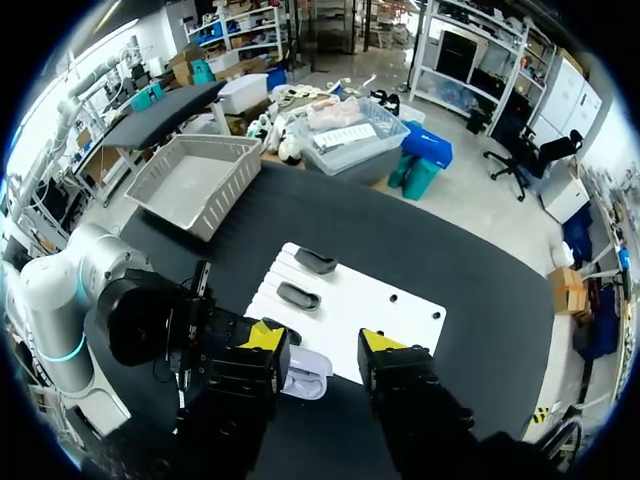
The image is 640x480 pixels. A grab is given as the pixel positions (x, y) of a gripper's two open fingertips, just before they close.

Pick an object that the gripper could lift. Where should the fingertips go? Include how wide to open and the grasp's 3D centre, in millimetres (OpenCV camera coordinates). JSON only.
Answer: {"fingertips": [[292, 313], [306, 285]], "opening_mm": 48, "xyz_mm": [-37, 72, 310]}

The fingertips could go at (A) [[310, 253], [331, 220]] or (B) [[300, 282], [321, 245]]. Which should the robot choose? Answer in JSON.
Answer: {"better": "B", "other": "finger_hits_object"}

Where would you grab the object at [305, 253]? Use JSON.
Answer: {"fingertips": [[308, 278], [322, 253]]}

